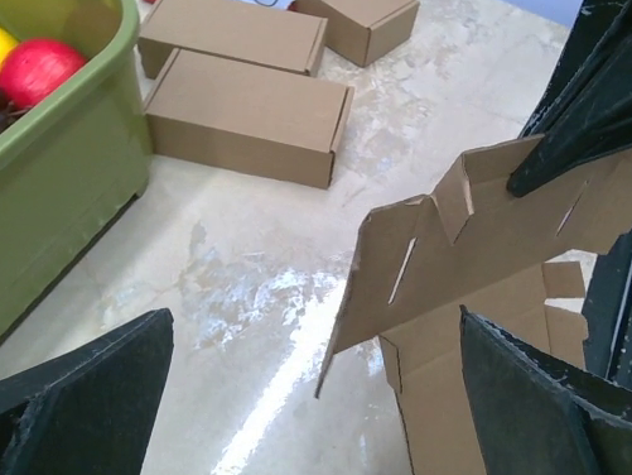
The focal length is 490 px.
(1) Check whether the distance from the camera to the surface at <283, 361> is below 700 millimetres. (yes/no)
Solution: yes
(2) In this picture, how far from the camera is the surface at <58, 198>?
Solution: I'd say 34.4 centimetres.
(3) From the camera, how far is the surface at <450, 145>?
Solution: The camera is 52.4 centimetres from the surface at <450, 145>.
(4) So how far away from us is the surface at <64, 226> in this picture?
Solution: The surface at <64, 226> sits about 36.6 centimetres away.
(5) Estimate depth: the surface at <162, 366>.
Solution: Somewhere near 14.1 centimetres.
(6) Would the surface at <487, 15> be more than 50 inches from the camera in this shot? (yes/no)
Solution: no
